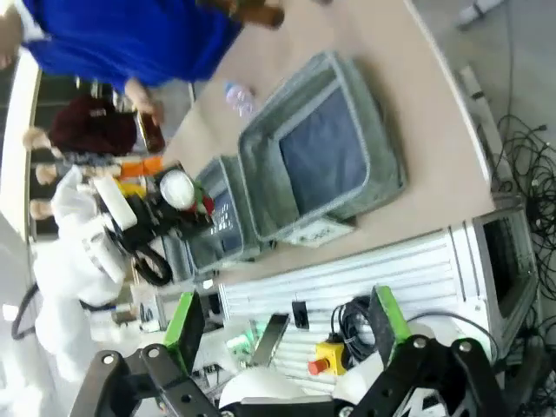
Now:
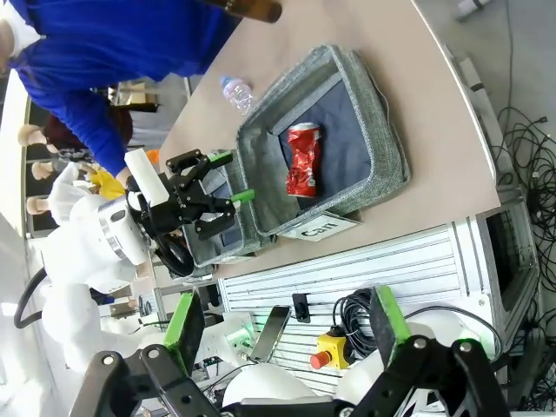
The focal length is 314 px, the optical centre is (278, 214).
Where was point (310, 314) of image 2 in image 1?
[309, 321]
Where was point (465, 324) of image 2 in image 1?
[461, 330]
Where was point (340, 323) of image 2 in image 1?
[338, 330]
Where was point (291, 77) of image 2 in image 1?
[291, 84]
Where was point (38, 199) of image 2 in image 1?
[42, 203]
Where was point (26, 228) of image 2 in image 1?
[29, 232]
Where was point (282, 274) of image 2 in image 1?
[281, 281]
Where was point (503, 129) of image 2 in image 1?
[503, 137]
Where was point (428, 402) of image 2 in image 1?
[424, 407]
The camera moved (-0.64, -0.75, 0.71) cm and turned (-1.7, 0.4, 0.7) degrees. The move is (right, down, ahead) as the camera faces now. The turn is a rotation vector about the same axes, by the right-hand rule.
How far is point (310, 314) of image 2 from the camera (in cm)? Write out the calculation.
In image 1: (309, 321)
Lens distortion: small
Corrected for the turn = (309, 321) rotated by (1.7, -0.4, -0.7) degrees = (308, 310)
Parallax in y = 310 - 314 = -4 px, too small to triangulate
Estimated depth ≈ 82.6 cm
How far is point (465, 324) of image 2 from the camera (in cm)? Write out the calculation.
In image 1: (461, 330)
Lens distortion: too large to triangulate
Estimated depth ≈ 45.8 cm
